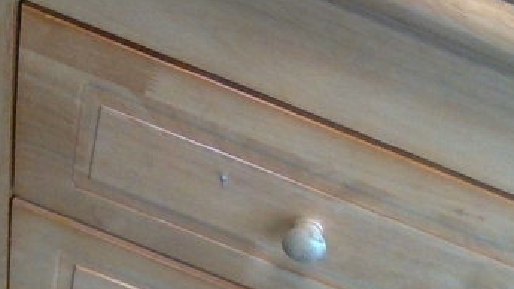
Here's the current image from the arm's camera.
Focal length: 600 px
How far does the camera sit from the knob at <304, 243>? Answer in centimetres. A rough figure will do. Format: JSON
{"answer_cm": 33}

